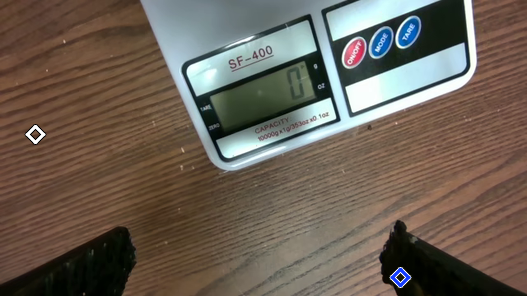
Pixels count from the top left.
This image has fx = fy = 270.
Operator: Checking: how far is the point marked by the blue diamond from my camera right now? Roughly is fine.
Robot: 92 mm.
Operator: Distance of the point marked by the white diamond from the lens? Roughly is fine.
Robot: Approximately 156 mm.
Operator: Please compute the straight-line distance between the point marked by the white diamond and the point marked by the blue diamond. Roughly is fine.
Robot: The distance is about 200 mm.
